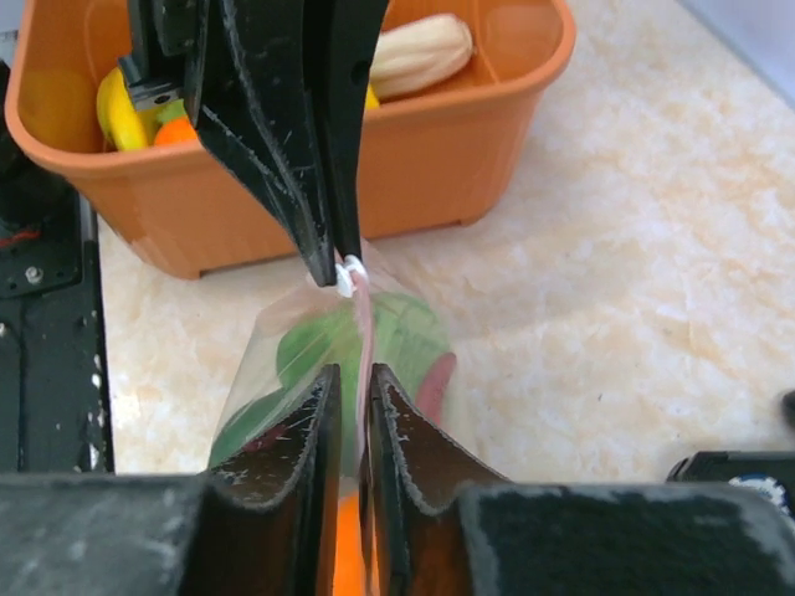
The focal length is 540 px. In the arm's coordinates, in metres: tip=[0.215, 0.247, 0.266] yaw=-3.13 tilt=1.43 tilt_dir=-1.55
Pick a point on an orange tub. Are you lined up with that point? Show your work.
Orange tub: at (445, 135)
Going straight down, the gripper lands at: (369, 530)
Error right in the picture ≈ 0.053 m
Error up in the picture ≈ 0.222 m
Picture right, in the arm's axes = (cos(yaw), sin(yaw)) = (cos(-3.13), sin(-3.13)) = (-1.000, -0.012)
Picture up, in the arm's axes = (-sin(yaw), cos(yaw)) = (0.012, -1.000)
Move = error right × picture right + error up × picture up = 0.053 × (-1.000, -0.012) + 0.222 × (0.012, -1.000) = (-0.050, -0.223) m
New position = tip + move = (0.215, 0.247) + (-0.050, -0.223) = (0.165, 0.024) m
Distance to move = √((-0.050)² + (-0.223)²) = 0.229 m
Lined up (within 0.02 m)? 0.229 ≥ 0.02, so no
